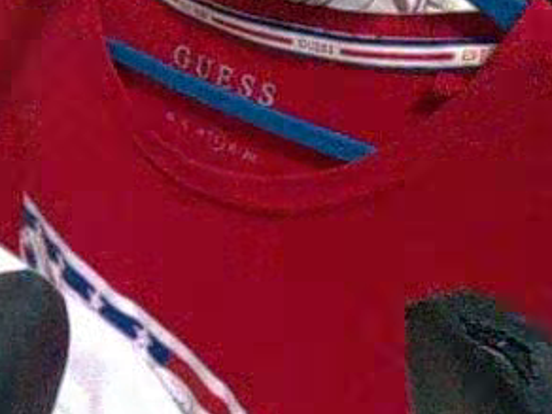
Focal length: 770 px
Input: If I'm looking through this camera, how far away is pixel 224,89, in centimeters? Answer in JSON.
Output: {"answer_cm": 29.6}
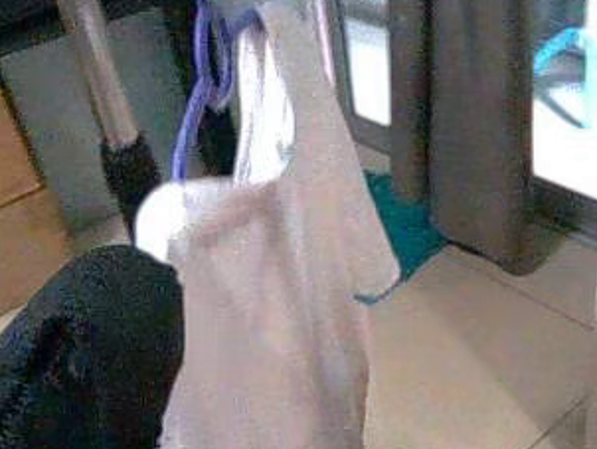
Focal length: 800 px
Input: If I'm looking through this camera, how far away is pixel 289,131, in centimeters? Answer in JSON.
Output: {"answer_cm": 38.6}
